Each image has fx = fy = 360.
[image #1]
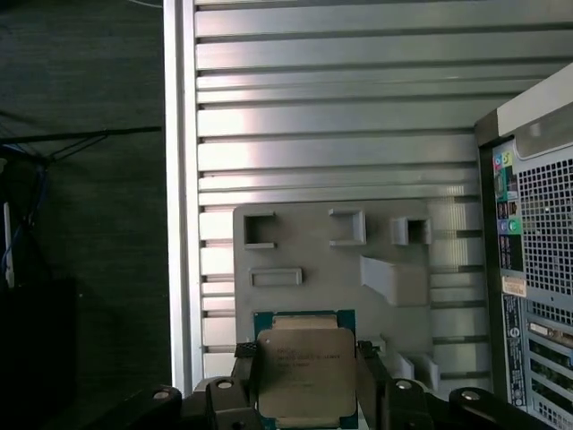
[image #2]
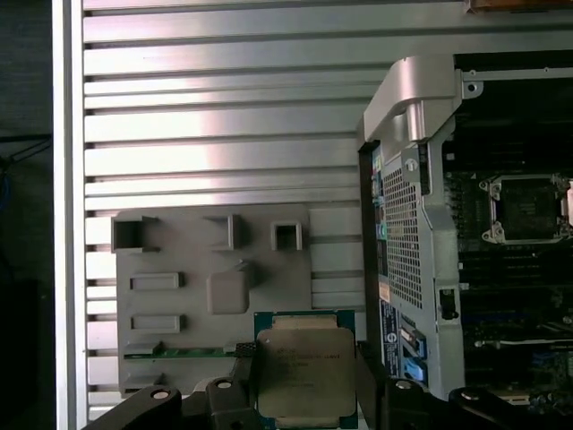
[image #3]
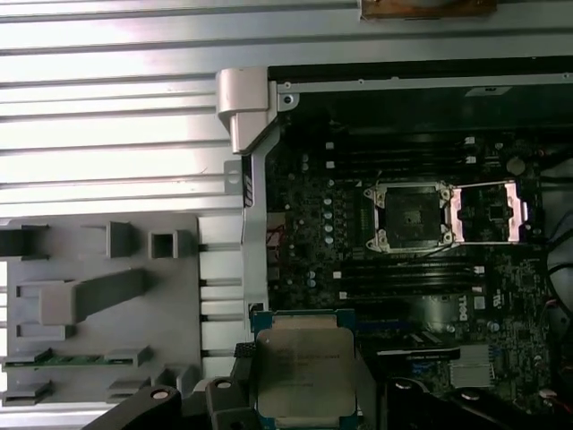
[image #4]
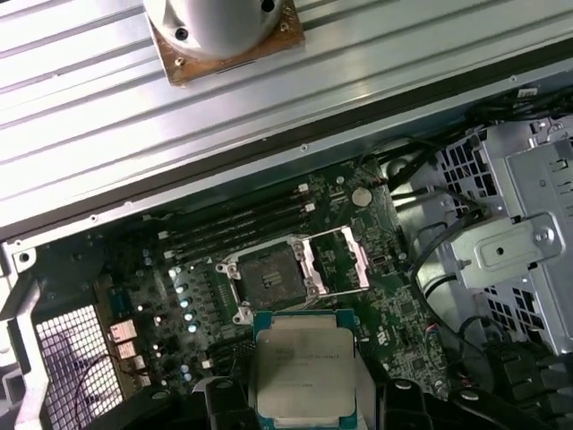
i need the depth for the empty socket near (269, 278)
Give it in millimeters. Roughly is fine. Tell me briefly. 364 mm from the camera.
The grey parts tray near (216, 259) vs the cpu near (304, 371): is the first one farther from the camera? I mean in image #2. yes
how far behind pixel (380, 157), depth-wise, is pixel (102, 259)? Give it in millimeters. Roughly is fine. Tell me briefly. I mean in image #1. 833 mm, approximately.
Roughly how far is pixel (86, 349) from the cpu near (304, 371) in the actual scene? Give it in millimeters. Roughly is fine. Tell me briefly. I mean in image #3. I'd say 345 mm.
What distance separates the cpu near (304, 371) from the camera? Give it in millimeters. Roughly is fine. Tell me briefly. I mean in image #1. 153 mm from the camera.
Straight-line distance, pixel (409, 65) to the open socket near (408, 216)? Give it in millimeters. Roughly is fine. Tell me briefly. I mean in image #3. Approximately 181 mm.
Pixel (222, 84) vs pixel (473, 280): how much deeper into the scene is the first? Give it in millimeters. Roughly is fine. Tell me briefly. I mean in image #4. My estimate is 112 mm.
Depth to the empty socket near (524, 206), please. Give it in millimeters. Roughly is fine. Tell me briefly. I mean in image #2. 380 mm from the camera.
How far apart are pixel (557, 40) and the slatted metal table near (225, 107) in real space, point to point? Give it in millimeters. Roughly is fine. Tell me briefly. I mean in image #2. Best guess: 397 mm.
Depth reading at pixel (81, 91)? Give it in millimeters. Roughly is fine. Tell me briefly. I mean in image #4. That's 397 mm.
